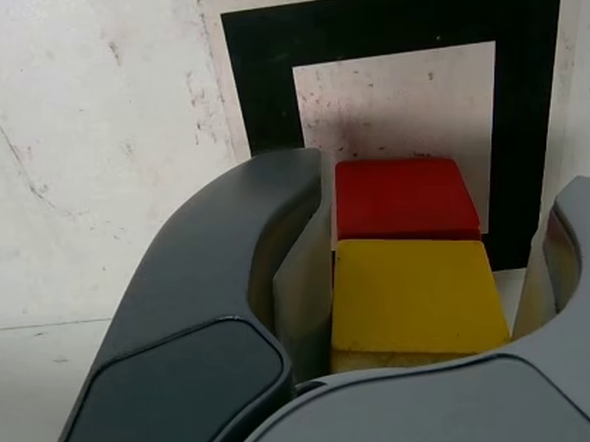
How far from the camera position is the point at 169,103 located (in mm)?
172

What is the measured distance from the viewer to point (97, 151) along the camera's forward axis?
0.598 feet

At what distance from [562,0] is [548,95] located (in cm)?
2.8

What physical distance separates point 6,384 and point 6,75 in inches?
5.72

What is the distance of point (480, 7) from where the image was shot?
0.507 ft

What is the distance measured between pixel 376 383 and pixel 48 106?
0.151m

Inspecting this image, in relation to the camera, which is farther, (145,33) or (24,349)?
(24,349)

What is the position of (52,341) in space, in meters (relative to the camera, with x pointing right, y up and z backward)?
(-0.100, -0.050, -0.230)

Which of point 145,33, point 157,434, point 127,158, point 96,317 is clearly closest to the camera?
point 157,434

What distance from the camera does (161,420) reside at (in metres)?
0.065

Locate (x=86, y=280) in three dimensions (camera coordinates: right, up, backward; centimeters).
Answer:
(-8.0, -2.3, -21.2)

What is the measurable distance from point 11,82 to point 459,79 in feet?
0.449

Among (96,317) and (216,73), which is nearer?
(216,73)

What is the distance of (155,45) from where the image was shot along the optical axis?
0.535 feet

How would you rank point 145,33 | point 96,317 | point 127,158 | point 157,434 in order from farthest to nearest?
1. point 96,317
2. point 127,158
3. point 145,33
4. point 157,434

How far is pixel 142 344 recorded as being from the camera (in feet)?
0.246

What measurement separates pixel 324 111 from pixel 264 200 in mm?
80

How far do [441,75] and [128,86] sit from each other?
0.095 metres

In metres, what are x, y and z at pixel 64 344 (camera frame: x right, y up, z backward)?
(-0.096, -0.051, -0.231)

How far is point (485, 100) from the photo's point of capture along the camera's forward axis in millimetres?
170

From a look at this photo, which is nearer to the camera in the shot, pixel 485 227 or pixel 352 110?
pixel 352 110

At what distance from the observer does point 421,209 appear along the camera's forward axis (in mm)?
152

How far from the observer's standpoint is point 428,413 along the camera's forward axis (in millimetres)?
60
